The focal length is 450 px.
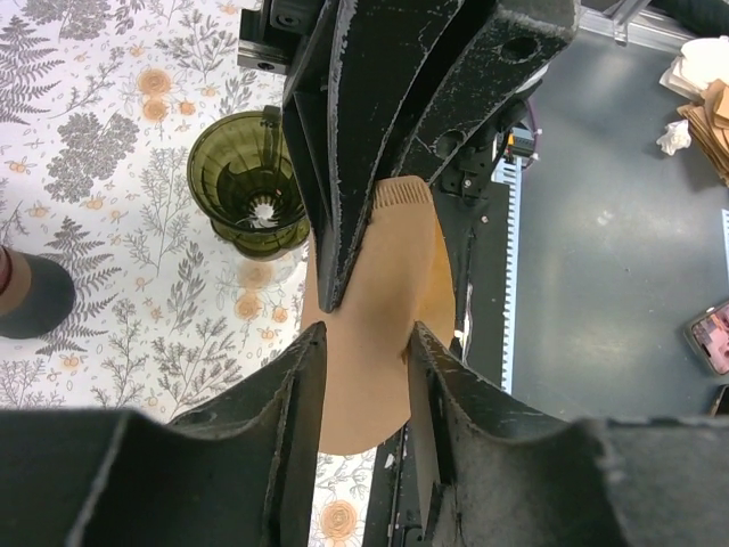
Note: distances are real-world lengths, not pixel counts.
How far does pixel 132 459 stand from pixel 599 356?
2.103 feet

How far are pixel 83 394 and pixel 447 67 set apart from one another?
1.693ft

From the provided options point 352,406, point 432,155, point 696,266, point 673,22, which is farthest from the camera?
point 673,22

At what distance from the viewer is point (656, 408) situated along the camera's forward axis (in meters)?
0.58

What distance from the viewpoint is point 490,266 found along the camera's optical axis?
1.927 feet

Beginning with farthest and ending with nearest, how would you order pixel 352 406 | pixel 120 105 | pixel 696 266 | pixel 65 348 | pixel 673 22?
pixel 673 22 > pixel 696 266 > pixel 120 105 > pixel 65 348 > pixel 352 406

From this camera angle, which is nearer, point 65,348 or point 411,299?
point 411,299

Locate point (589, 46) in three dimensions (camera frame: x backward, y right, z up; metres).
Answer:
(-0.729, 0.360, 0.377)

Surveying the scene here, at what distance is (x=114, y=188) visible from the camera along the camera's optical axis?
1.735 feet

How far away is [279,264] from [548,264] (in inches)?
14.08

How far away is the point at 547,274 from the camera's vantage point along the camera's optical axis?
1.972 feet

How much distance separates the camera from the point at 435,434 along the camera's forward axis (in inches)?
3.35

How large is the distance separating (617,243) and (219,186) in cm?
54.9

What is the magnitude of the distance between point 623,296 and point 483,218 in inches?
8.86

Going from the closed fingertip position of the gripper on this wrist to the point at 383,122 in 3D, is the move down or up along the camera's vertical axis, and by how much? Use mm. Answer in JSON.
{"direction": "up", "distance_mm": 59}

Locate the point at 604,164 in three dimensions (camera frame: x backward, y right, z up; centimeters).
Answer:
(-66.8, 35.1, 16.6)

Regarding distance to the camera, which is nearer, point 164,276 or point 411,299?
point 411,299

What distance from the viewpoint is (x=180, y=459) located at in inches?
1.68

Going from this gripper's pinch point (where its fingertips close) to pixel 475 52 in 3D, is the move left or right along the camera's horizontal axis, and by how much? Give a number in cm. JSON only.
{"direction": "right", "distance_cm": 2.5}

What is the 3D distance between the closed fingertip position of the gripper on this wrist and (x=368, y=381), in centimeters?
2.7

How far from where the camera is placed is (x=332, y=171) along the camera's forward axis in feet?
0.43

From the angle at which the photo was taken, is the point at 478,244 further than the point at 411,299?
Yes

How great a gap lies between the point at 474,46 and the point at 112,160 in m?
0.56

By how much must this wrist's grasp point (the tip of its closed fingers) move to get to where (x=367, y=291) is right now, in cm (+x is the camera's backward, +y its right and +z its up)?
(-0.4, 0.1, 1.4)

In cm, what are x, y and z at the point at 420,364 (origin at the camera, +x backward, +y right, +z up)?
(-11.7, 1.3, -2.3)

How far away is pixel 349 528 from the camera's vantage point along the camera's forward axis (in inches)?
18.89

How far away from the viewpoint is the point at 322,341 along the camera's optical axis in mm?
133
